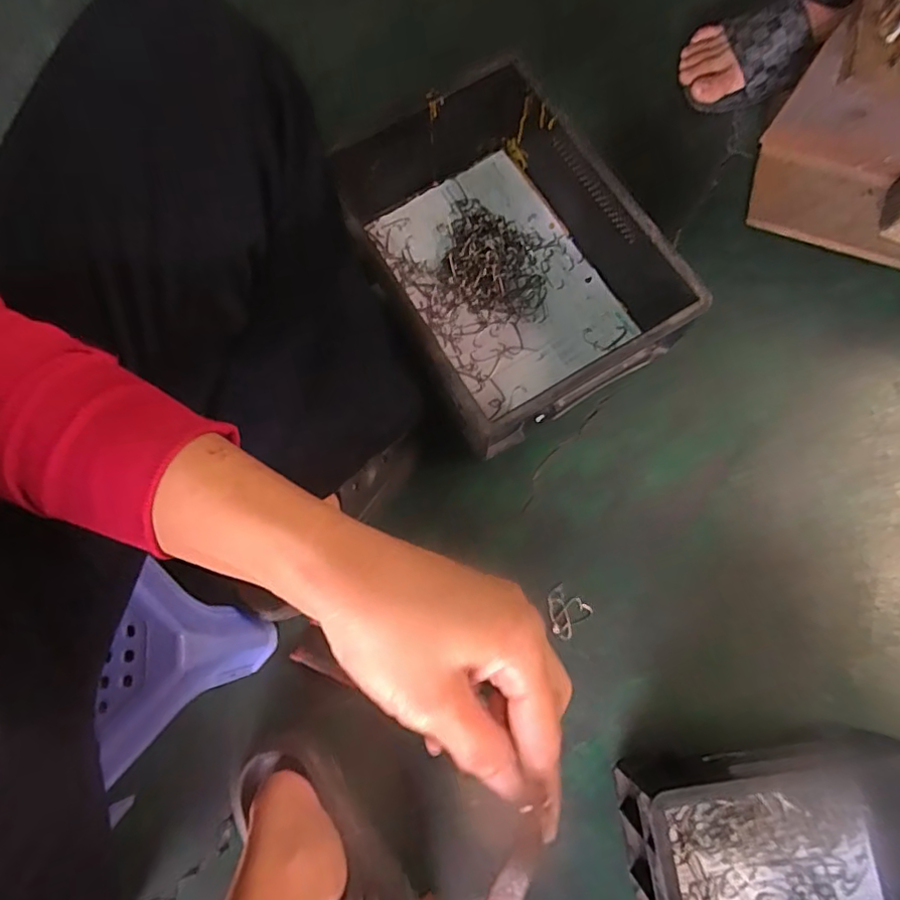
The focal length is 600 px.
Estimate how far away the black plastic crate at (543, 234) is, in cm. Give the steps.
Opposite edges: (426, 99), (599, 390)
Actual size ≈ 34.8 cm
Size in the image = √((599 − 426)² + (390 − 99)²) = 339 px
Depth = focal length × actual size / size in the image = 600 × 34.8 / 339 = 61.6 cm
